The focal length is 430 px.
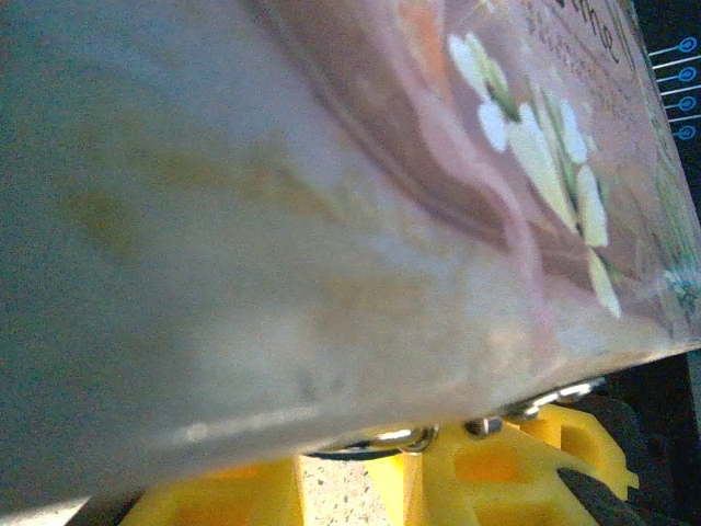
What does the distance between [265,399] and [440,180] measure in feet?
0.13

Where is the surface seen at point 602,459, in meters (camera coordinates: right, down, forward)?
(0.066, 0.051, 0.109)

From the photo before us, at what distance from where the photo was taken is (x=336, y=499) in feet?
0.66

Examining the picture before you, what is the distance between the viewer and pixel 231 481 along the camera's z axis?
5.9cm

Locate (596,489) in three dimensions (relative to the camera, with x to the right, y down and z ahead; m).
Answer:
(0.033, 0.031, 0.057)

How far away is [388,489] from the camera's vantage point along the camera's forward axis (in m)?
0.12

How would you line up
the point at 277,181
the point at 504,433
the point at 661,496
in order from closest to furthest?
the point at 277,181 < the point at 504,433 < the point at 661,496

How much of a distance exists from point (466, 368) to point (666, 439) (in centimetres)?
10.0

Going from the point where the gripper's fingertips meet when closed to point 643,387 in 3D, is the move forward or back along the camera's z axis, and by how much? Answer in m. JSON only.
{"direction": "forward", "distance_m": 0.041}

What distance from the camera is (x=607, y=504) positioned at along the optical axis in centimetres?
5.4

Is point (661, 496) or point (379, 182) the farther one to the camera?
point (661, 496)

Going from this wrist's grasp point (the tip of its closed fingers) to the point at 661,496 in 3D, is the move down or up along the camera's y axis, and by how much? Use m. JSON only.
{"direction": "down", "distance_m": 0.029}

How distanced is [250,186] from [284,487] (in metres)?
0.04

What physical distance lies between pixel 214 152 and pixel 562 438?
0.12 meters

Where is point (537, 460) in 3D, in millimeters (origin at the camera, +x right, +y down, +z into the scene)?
(28, 30, 64)

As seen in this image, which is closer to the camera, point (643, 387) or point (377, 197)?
point (377, 197)

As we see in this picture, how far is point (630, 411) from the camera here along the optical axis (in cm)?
11.8

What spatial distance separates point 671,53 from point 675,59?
0.033ft

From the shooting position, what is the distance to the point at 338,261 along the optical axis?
0.172 ft

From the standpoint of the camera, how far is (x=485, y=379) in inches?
2.56

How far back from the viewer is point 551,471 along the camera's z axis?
61 millimetres

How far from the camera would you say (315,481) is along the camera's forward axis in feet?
0.63

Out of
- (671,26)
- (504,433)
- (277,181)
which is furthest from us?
(671,26)

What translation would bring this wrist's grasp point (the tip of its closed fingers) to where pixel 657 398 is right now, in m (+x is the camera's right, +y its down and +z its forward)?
(0.093, 0.007, 0.036)

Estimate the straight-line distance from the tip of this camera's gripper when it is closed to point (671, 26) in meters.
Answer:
0.71

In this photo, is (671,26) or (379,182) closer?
(379,182)
